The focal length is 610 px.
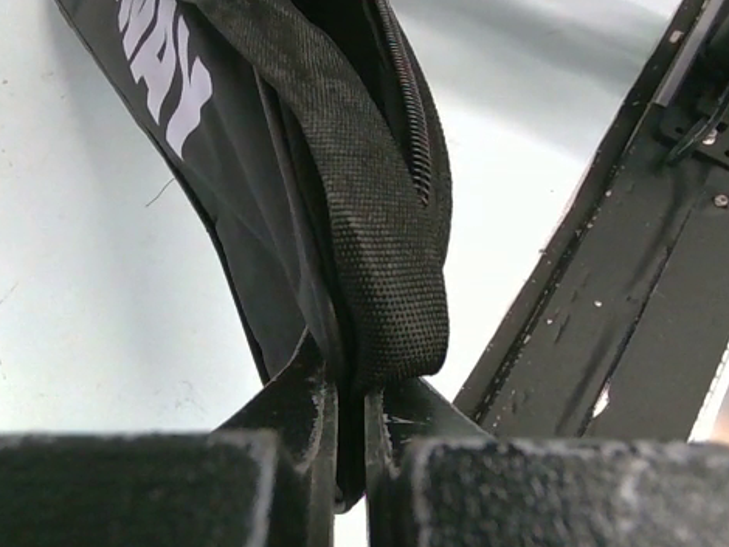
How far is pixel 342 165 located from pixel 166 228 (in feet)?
1.197

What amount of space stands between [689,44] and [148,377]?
0.511 meters

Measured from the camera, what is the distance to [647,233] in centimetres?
44.4

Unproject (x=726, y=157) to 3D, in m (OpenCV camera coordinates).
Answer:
(0.277, -0.089, 0.457)

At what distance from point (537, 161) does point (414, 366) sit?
0.401 m

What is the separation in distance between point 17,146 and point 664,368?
0.515 metres

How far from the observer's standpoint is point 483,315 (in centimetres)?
42.8

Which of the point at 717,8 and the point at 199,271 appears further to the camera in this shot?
the point at 717,8

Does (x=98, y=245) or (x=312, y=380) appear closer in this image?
(x=312, y=380)

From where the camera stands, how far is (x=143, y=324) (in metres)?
0.427

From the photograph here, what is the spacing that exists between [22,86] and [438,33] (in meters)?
0.357

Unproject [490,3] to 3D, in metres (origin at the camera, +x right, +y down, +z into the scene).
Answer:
(0.112, -0.239, 0.529)

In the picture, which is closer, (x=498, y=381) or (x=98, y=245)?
(x=498, y=381)

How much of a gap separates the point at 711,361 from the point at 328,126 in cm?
38.4

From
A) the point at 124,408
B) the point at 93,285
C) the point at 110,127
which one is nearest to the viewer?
the point at 124,408

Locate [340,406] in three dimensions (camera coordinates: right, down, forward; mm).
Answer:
(-4, 20, 91)

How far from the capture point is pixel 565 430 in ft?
1.298

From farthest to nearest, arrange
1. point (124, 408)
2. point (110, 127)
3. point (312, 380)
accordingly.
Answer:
point (110, 127), point (124, 408), point (312, 380)

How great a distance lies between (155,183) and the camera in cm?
46.8

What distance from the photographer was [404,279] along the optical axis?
11.1cm

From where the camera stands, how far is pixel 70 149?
1.576 feet

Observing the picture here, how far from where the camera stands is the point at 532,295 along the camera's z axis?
434 millimetres

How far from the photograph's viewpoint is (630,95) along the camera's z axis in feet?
1.622
